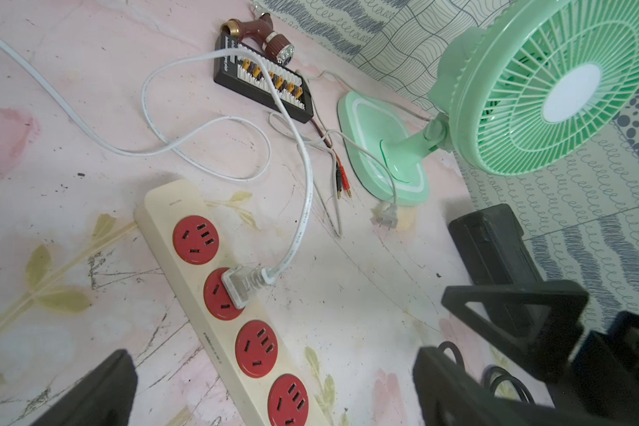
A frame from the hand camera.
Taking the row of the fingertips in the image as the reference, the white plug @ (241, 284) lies above it.
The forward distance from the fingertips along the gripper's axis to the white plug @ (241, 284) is 0.105 m.
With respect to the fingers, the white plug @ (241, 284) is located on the left.
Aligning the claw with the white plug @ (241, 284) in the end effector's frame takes 0.026 m left and 0.063 m down.
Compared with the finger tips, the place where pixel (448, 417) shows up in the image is lower.
